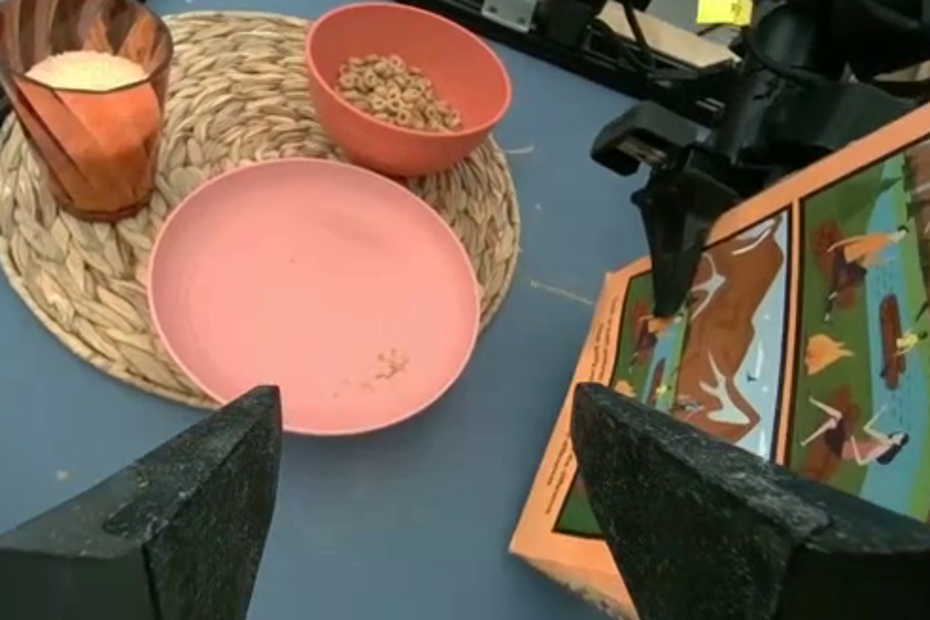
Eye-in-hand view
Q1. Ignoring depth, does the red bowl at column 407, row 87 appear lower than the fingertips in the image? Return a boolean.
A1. false

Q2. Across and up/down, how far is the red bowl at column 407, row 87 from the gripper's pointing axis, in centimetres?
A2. right by 0.5; up by 4.9

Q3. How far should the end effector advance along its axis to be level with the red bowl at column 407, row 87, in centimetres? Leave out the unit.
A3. 40.3

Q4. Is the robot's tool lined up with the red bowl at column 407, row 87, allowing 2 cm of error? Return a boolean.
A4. false

